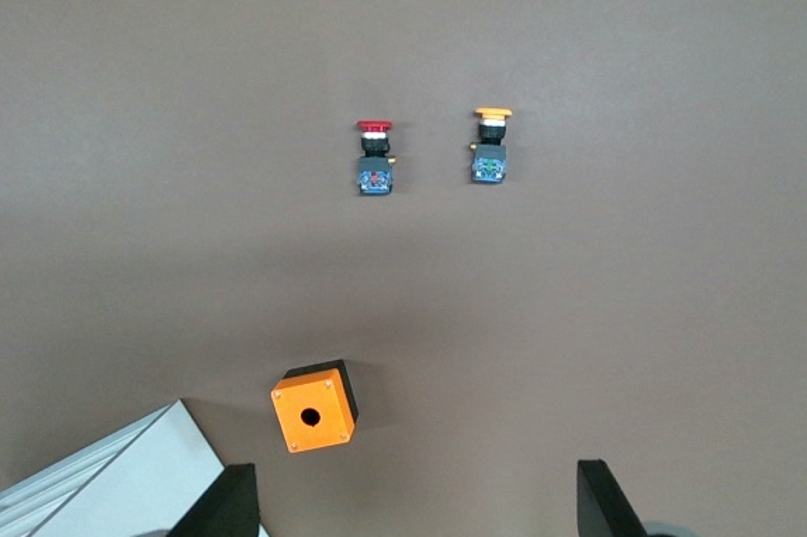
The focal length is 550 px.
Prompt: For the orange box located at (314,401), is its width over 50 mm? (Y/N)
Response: Y

